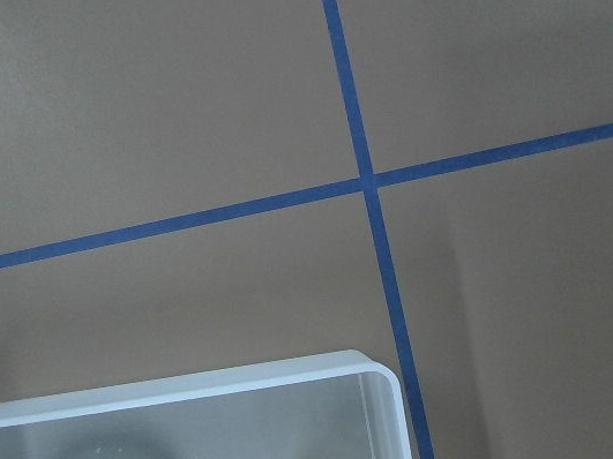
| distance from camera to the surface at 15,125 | 39.8cm |
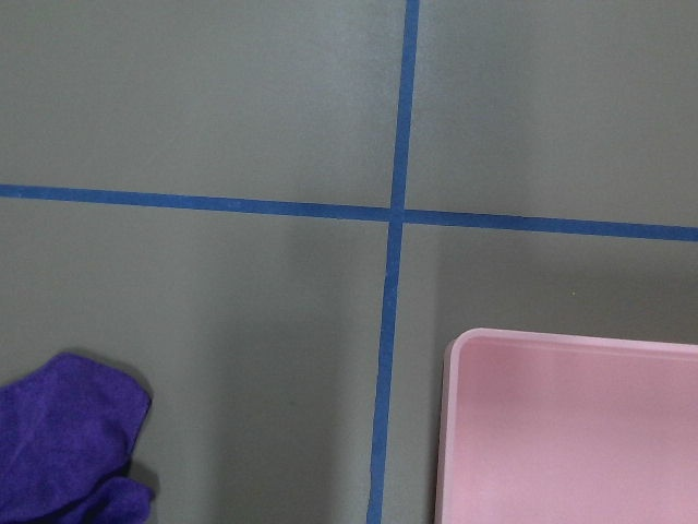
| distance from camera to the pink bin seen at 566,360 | 34.1cm |
